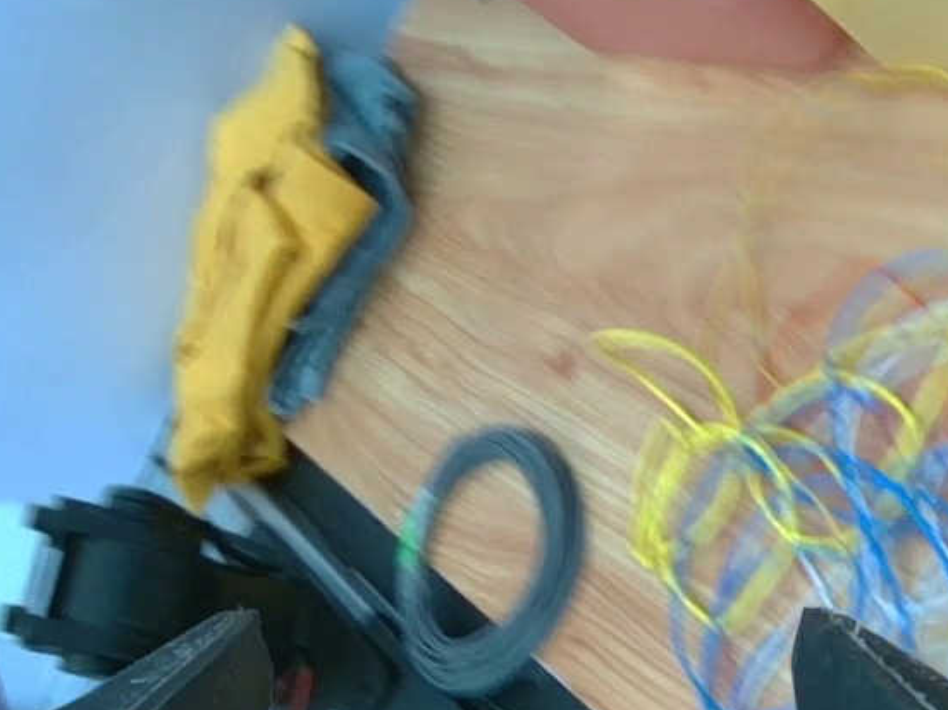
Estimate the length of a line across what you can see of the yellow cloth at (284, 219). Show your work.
Physical span ≈ 27.4 cm
Endpoints: (242, 479), (314, 43)
Span in the image = √((314 − 242)² + (479 − 43)²) = 442 px
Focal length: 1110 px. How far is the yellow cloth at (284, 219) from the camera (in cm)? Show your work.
Depth = focal length × physical span ÷ span in the image = 1110 × 27.4 ÷ 442 = 68.8 cm
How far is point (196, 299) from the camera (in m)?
0.762
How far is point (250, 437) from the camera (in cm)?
70.7
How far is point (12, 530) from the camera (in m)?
0.492
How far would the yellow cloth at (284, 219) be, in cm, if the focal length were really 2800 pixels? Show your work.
Depth = focal length × physical span ÷ span in the image = 2800 × 27.4 ÷ 442 = 173.6 cm
